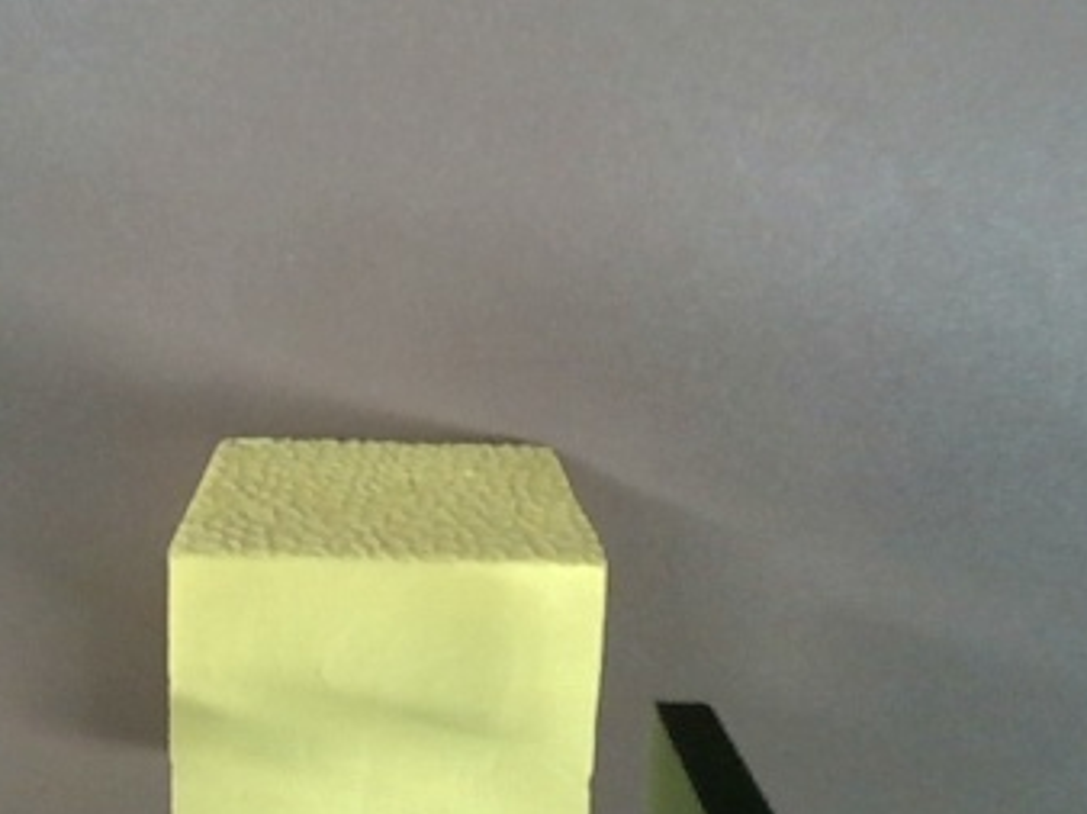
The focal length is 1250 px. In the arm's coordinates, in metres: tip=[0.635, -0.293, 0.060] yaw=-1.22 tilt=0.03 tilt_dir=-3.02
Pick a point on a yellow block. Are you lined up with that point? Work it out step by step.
Yellow block: pixel (384, 706)
Where the gripper would land: (285, 741)
Error right in the image ~ 0.013 m
Error up in the image ~ 0.005 m
Image right, in the arm's axes = (cos(yaw), sin(yaw)) = (cos(-1.22), sin(-1.22)) = (0.344, -0.939)
Image up, in the arm's axes = (-sin(yaw), cos(yaw)) = (0.939, 0.344)
Move = error right * image right + error up * image up = 0.013 * (0.344, -0.939) + 0.005 * (0.939, 0.344) = (0.009, -0.010) m
New position = tip + move = (0.635, -0.293) + (0.009, -0.010) = (0.644, -0.303) m
Distance to move = sqrt(0.009**2 + (-0.010)**2) = 0.013 m
Lined up (within 0.02 m)? 0.013 < 0.02, so yes
